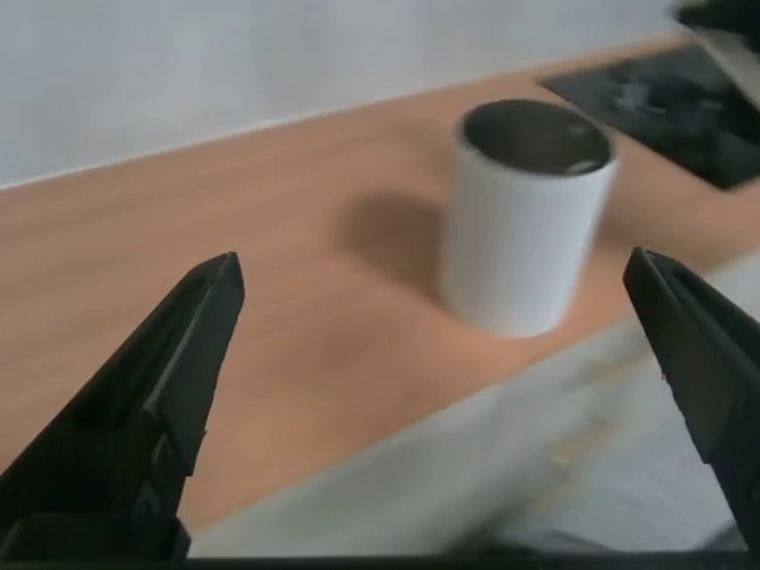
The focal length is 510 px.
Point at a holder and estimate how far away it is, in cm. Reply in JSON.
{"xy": [518, 238], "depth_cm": 47.9}
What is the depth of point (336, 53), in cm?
90.5
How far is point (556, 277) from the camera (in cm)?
52.6
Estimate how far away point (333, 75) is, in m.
0.926
